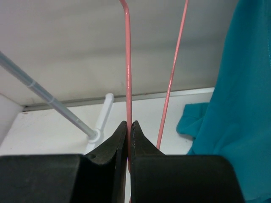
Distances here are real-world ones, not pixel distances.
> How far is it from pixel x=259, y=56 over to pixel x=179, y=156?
Around 27.1 cm.
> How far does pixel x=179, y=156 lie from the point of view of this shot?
Around 3.4 cm.
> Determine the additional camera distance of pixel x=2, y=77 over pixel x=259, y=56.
Around 49.5 cm.
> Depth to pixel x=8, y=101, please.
Around 83.0 cm.
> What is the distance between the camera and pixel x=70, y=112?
Around 46.1 cm.
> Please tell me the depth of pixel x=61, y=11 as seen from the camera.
Around 42.7 cm.
